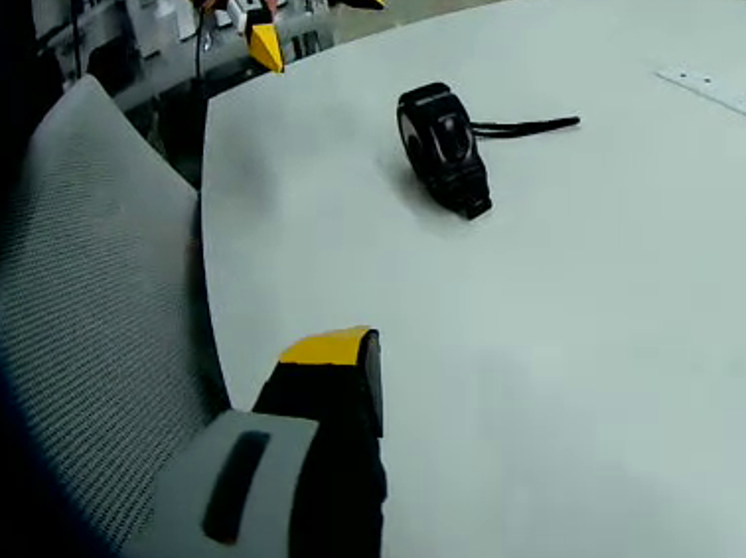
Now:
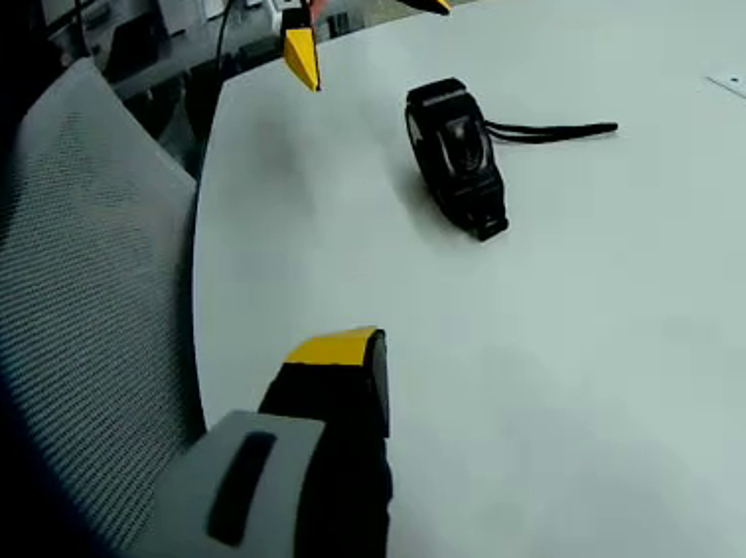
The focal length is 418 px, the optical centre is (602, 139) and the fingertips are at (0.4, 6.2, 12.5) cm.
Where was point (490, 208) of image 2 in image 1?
[476, 191]
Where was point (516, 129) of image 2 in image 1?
[487, 126]
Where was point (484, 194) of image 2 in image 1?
[470, 178]
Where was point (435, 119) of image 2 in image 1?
[427, 116]
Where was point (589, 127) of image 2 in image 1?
[553, 121]
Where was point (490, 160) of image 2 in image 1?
[474, 150]
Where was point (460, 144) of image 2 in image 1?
[450, 136]
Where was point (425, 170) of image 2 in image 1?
[415, 163]
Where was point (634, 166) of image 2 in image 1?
[598, 155]
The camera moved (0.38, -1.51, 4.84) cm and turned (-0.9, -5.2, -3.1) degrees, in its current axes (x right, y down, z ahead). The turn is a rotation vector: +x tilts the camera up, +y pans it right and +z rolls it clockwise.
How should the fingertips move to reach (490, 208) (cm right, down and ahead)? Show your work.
Match in image 1: (476, 191)
Lens distortion: small
With the camera's turn undone = (476, 191) rotated by (0.9, 5.2, 3.1) degrees = (514, 178)
Disparity in y = 178 - 208 = -30 px
Pixels from centre = 178 - 139 = 39 px
Depth = (focal length * move down - pixels from centre * move ahead) / disparity = (418 * (-1.51) - 39 * 4.84) / (-30) = (-631.18 - 188.76) / (-30) = -819.94 / (-30) = 27.3 cm
Right of the camera: about -7.6 cm
Down from the camera: about 4.7 cm
Offset = (right, down, depth) - fingertips = (-7.6, 4.7, 27.3) - (0.4, 6.2, 12.5) = (-8.0, -1.5, 14.8) cm
Between the fingers? no
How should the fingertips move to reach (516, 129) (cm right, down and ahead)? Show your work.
Match in image 1: (487, 126)
Lens distortion: too large to triangulate
Depth: about 36.5 cm
Right of the camera: about -7.7 cm
Down from the camera: about -0.9 cm
Offset = (right, down, depth) - fingertips = (-7.7, -0.9, 36.5) - (0.4, 6.2, 12.5) = (-8.1, -7.1, 24.0) cm
Between the fingers? no
